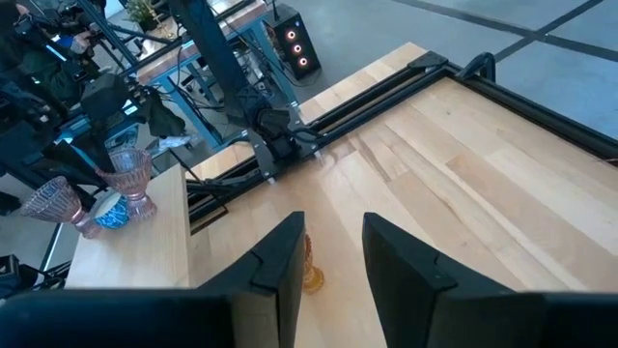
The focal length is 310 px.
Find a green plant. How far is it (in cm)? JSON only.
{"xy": [138, 15], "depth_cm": 199.1}
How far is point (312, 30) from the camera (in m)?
3.514
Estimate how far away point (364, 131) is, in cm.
62.7
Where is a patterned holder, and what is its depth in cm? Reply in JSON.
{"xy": [131, 160], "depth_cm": 43.9}
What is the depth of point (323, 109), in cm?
73.2
